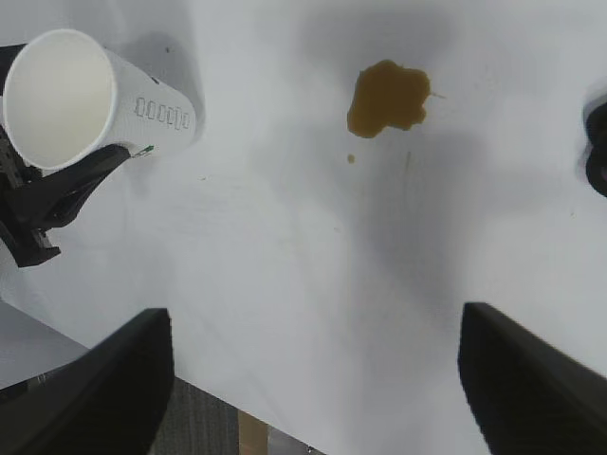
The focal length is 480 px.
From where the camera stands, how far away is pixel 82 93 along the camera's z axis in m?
0.303

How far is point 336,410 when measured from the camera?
37.9 centimetres

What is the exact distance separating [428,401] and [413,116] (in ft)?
0.632

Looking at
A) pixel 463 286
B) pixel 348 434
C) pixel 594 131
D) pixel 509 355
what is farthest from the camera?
pixel 348 434

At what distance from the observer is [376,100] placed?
1.063 ft

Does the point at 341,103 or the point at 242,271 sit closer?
the point at 341,103

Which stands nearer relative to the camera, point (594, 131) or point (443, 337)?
point (594, 131)

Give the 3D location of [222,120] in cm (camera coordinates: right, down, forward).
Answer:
(-7.1, -8.3, 40.1)

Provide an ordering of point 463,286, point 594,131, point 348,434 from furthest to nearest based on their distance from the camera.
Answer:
point 348,434
point 463,286
point 594,131

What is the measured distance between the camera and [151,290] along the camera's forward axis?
48.3 cm

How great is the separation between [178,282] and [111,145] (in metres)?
0.186

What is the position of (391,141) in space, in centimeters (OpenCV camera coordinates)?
(5.5, -5.3, 32.2)

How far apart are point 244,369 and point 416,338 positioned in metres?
0.169

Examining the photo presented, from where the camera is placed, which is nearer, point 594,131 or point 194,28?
point 594,131

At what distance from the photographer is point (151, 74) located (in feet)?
1.451

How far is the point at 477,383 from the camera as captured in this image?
4.37 inches

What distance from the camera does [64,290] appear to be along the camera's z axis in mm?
567

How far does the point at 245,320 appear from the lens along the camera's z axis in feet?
1.374

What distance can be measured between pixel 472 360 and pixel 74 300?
544 millimetres

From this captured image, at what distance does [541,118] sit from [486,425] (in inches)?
8.38

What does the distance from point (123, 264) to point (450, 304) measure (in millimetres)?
338

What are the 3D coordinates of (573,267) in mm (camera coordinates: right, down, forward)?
(147, 26, 274)

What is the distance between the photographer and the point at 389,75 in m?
0.317
